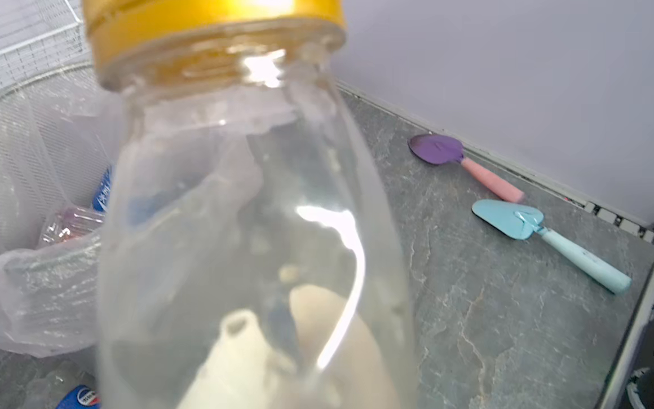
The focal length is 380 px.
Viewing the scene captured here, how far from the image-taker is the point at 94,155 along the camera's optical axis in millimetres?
417

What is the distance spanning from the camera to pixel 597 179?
27.17 inches

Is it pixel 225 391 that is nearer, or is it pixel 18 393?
pixel 225 391

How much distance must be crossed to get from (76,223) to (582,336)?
62.5 cm

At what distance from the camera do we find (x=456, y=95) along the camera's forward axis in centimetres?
76.5

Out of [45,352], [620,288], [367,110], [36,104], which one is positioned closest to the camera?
[45,352]

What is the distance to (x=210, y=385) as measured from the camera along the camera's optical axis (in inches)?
2.43

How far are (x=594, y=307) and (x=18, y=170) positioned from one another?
27.59 inches

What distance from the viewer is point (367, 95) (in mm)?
898

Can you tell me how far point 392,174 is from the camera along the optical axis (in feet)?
2.25

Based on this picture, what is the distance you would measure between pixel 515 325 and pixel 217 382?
1.763 ft

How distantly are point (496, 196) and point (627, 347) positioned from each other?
23.3cm

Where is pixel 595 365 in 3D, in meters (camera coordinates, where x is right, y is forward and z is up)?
(0.298, 0.504, -0.167)

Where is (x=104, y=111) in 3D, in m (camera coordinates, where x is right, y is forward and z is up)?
(-0.248, 0.384, 0.096)

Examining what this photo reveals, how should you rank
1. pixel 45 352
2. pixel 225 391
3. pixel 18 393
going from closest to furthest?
pixel 225 391 → pixel 45 352 → pixel 18 393

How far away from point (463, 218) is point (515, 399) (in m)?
0.24

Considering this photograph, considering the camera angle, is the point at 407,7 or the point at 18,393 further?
the point at 407,7

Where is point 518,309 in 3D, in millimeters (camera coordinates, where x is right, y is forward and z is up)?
(237, 542, -121)

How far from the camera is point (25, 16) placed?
0.45m

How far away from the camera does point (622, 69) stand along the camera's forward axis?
0.59 meters

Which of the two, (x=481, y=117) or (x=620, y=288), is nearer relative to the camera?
(x=620, y=288)

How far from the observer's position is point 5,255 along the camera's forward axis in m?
0.21

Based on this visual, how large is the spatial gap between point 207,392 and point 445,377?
0.47m
